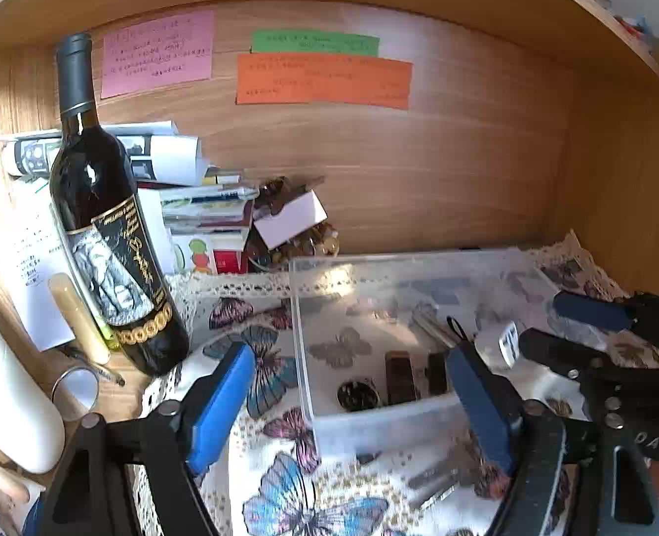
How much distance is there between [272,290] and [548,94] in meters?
0.498

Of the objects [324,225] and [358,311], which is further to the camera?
[324,225]

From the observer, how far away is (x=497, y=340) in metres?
0.227

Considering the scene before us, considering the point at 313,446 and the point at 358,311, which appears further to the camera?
the point at 358,311

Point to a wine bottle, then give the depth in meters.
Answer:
(105, 224), 0.162 meters

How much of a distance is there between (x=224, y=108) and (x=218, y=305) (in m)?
0.218

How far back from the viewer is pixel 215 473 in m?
0.169

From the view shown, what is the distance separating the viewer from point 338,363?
262 millimetres

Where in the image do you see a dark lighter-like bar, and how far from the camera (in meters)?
(399, 385), 0.233 meters

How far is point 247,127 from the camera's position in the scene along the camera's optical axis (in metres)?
0.317

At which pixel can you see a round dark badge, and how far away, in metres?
(358,394), 0.233 metres

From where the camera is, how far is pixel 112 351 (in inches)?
10.19

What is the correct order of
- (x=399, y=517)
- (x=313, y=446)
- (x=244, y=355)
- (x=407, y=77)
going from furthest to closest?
1. (x=407, y=77)
2. (x=313, y=446)
3. (x=399, y=517)
4. (x=244, y=355)

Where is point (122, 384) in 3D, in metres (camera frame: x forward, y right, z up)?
(0.230, -0.204, -0.112)

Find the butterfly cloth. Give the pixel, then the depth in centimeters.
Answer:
(313, 506), 15.7 centimeters

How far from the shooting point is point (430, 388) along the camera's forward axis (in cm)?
23.7

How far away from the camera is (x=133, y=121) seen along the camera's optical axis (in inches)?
10.90

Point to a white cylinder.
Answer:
[2, 387]

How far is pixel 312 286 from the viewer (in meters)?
0.322

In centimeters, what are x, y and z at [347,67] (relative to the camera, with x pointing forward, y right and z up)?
(29.3, 1.7, 22.9)

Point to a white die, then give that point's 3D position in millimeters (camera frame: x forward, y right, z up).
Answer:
(508, 340), at (232, 158, -66)

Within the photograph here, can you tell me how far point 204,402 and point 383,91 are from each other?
0.360 metres

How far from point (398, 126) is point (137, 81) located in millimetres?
328
